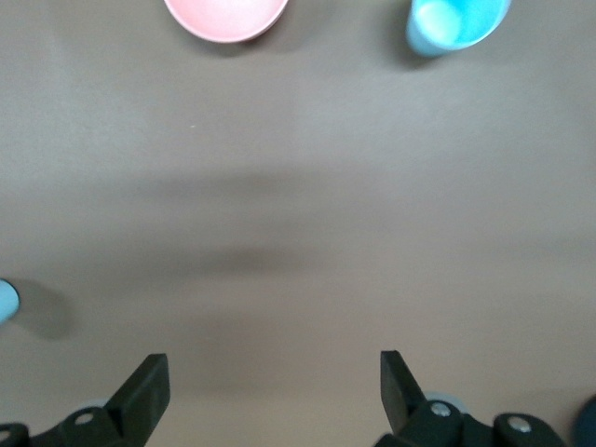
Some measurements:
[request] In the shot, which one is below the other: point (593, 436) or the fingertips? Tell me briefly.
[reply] In the shot, point (593, 436) is below the fingertips.
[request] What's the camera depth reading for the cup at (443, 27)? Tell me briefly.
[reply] From the viewpoint of this photo, the cup at (443, 27) is 37.2cm away.
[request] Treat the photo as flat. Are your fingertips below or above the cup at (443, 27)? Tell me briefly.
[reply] The fingertips appear below the cup at (443, 27) in the photo.
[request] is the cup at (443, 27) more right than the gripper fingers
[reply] Yes.
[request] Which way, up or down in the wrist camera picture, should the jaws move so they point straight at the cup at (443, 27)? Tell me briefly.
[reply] Pointing the TCP at the cup at (443, 27) means moving it in the image up.
